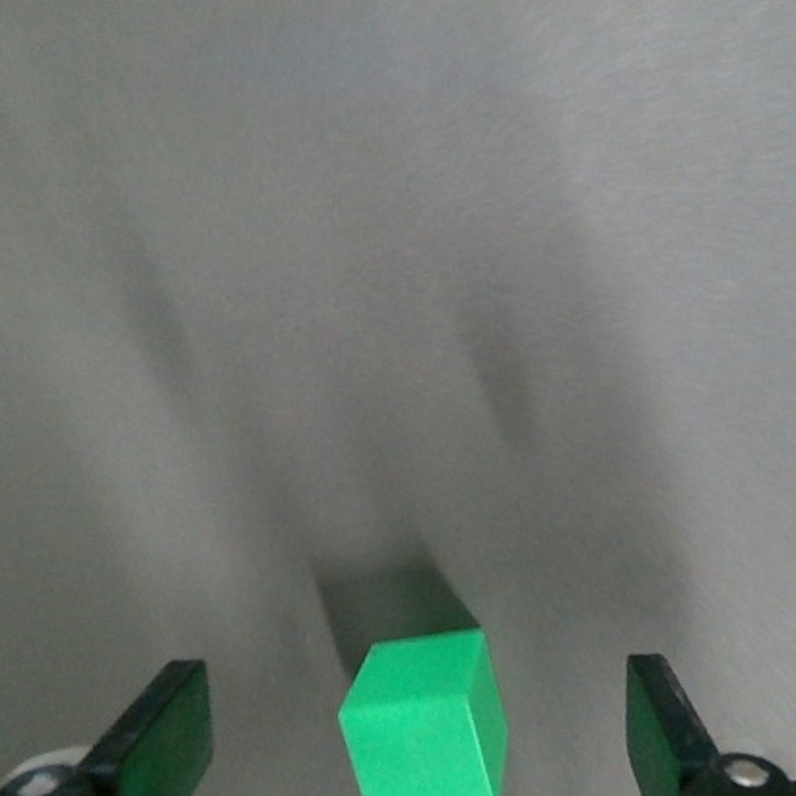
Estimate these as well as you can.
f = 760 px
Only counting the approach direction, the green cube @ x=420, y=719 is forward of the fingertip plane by 2.3 cm.
